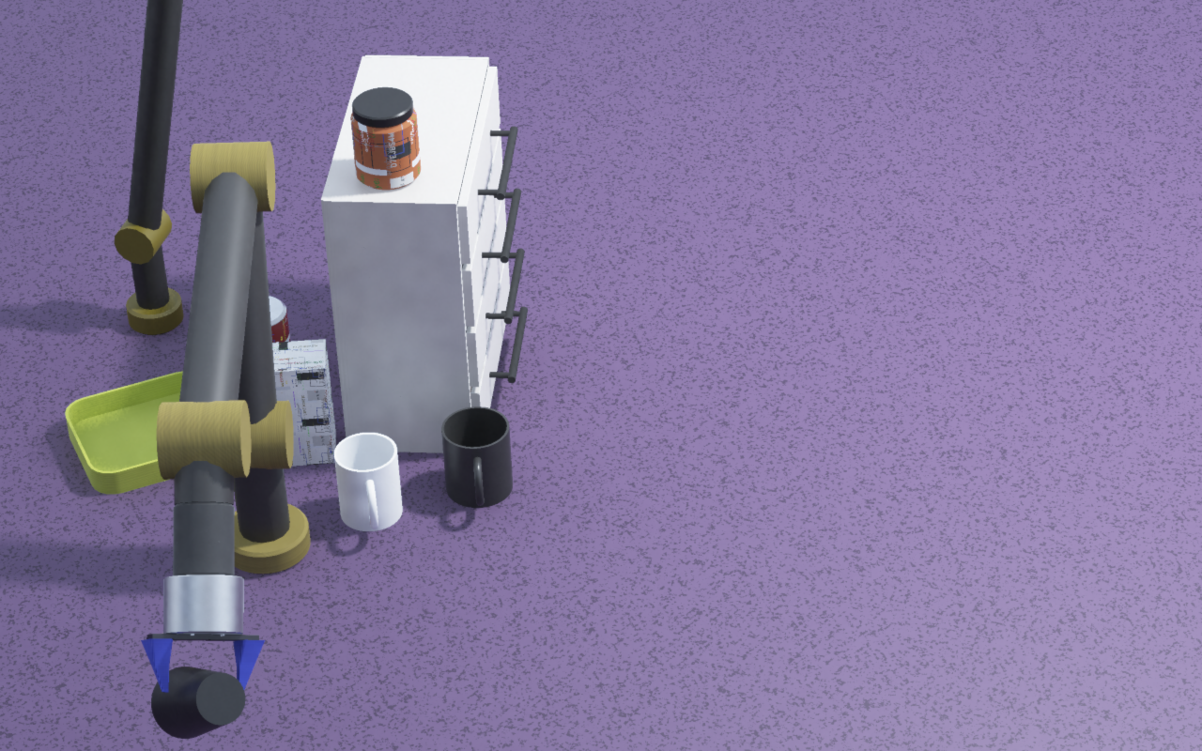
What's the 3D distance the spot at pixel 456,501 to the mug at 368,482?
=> Approximately 0.14 metres.
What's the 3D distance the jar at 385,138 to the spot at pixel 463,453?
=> Approximately 0.41 metres.
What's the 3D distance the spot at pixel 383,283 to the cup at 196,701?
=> Approximately 0.77 metres.
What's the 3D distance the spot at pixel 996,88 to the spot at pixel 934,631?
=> Approximately 1.25 metres.
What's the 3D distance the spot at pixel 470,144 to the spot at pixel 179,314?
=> Approximately 0.58 metres.
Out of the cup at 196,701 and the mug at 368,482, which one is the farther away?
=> The mug, I'd say.
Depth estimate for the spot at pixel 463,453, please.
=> Somewhere near 3.59 metres.
